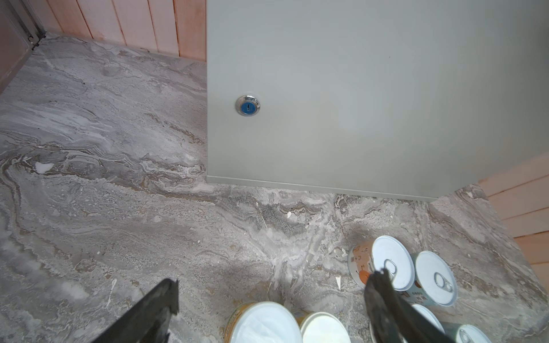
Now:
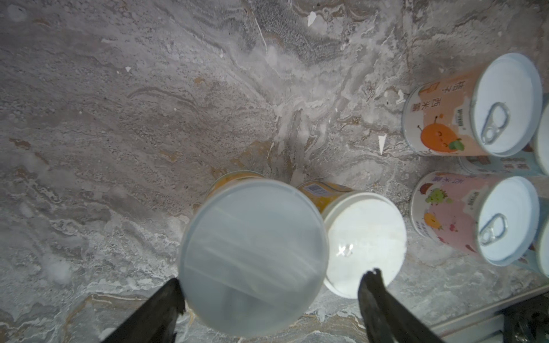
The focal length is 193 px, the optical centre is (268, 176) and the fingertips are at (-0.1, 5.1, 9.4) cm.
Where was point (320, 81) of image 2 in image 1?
[296, 245]
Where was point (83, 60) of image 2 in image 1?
[179, 238]
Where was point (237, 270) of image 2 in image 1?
out of view
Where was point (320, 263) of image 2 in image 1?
out of view
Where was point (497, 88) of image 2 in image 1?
[383, 251]
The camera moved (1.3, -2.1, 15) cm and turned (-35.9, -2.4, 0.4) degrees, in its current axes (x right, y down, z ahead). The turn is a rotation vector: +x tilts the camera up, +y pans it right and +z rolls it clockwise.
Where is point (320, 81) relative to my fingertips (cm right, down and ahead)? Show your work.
Same point in image 1: (296, 245)
Lens distortion: small, but non-square pixels can throw off triangulation
Estimated depth ≈ 18.1 cm
Right of the camera ≈ 4.9 cm
Down from the camera ≈ -8.4 cm
From the fingertips = (right, down, depth) - fingertips = (4.9, -8.4, 18.1) - (-0.1, 5.1, 9.4) = (5.0, -13.5, 8.7) cm
Between the fingers? no
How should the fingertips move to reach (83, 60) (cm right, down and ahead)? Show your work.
Same point in image 1: (179, 238)
Lens distortion: small
With the camera's turn undone = (179, 238) rotated by (35.9, 2.4, -0.4) degrees = (189, 114)
Parallax in x = 189 - 83 = 106 px
Pixels from centre = 189 - 268 = -79 px
Depth = (focal length × move right - pixels from centre × move ahead) / parallax = (193 × 1.3 - (-79) × 15) / 106 = (250.9 - (-1185)) / 106 = 1435.9 / 106 = 13.5 cm
Right of the camera ≈ -13.0 cm
Down from the camera ≈ -7.7 cm
From the fingertips = (right, down, depth) - fingertips = (-13.0, -7.7, 13.5) - (-0.1, 5.1, 9.4) = (-12.9, -12.8, 4.1) cm
Between the fingers? no
